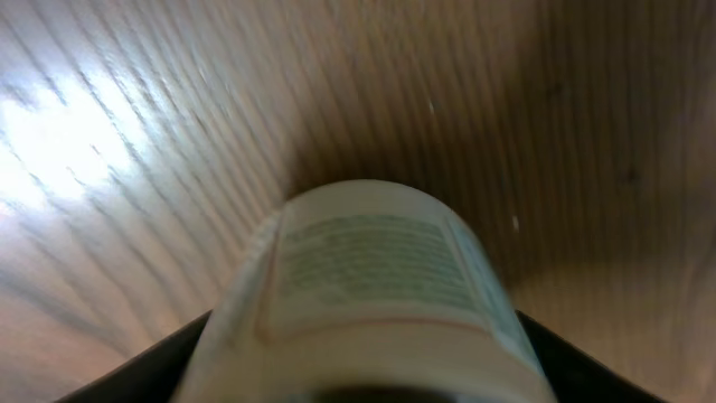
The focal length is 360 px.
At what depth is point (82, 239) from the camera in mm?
101

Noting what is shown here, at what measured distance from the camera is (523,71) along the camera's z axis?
9.0 cm

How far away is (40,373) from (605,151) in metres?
0.191

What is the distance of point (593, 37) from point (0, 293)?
6.98 inches

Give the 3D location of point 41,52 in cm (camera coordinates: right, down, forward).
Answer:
(-7.1, -3.3, 8.0)

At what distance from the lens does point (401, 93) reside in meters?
0.090

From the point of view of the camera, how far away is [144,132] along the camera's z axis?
0.294 ft

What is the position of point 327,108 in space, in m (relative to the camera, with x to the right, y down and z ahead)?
(-0.008, -0.023, 0.091)

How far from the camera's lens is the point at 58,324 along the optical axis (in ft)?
0.370

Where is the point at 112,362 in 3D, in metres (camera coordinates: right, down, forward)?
(-0.084, 0.054, 0.121)

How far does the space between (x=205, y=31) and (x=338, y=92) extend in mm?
33

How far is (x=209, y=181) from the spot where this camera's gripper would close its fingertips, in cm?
5.5

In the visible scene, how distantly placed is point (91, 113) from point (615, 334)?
18.3 centimetres

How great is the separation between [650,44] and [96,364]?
18.9 cm

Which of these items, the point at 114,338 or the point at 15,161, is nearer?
the point at 15,161

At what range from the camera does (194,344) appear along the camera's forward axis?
0.252ft

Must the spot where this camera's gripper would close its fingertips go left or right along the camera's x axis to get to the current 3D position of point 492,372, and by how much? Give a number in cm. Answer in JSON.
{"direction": "right", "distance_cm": 2.2}

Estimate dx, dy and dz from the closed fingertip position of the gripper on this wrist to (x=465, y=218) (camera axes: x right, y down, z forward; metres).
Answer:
(0.032, -0.029, 0.013)

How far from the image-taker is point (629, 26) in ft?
0.287

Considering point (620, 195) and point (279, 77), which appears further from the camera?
point (620, 195)

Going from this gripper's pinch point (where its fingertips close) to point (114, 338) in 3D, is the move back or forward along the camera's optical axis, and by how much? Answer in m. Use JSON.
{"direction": "forward", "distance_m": 0.022}

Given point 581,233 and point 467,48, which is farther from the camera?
point 581,233

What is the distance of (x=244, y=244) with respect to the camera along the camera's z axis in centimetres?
10.6

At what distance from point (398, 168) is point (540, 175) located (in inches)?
1.63

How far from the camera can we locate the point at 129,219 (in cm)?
9.9
